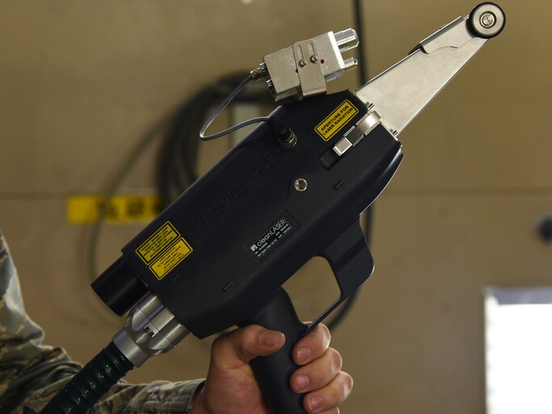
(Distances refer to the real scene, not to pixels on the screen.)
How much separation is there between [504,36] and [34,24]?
1.23 metres

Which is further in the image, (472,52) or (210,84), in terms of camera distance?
(210,84)

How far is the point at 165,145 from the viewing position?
170 centimetres

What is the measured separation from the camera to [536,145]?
5.74 ft

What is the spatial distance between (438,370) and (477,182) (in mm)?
519

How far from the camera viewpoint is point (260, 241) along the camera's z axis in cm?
68

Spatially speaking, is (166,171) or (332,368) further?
(166,171)

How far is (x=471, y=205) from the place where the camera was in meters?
1.76

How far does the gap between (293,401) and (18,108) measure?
4.00 feet

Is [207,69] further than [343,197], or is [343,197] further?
[207,69]

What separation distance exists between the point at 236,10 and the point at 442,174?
27.7 inches

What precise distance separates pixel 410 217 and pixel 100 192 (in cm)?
83

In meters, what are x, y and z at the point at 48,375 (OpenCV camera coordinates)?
(-0.31, 0.23, 0.88)

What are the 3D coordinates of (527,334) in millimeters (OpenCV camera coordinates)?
(601, 305, 1547)

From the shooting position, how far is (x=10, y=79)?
1627 mm

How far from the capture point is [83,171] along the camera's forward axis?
1.67 metres

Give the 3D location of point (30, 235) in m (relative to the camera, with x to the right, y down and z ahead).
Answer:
(-0.62, 0.07, 1.65)

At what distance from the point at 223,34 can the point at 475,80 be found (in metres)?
0.68

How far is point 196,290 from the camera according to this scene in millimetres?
675

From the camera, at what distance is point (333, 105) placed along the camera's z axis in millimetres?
705

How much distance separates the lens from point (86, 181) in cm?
167
